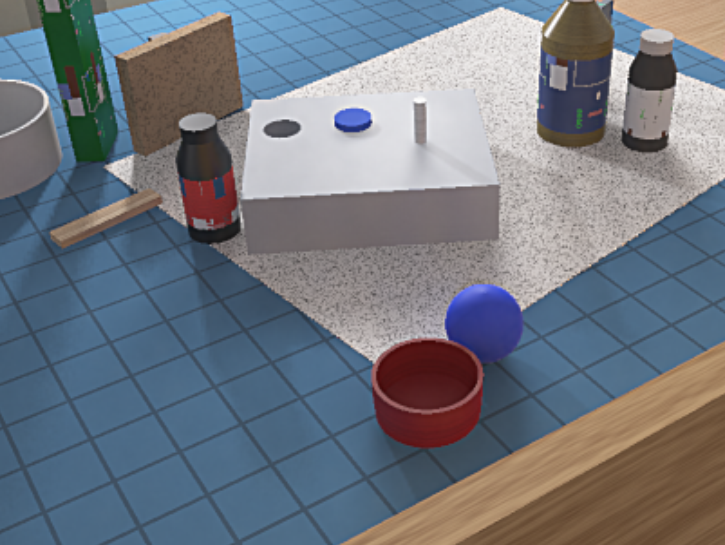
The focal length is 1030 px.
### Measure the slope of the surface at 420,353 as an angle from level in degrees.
89

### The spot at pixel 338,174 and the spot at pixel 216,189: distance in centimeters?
10

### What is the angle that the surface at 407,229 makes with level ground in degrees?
90

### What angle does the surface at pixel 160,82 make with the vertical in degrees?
0

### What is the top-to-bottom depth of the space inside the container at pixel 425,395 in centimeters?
3

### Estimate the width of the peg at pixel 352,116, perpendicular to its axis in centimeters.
3

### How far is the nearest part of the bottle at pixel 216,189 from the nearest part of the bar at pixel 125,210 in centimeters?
5

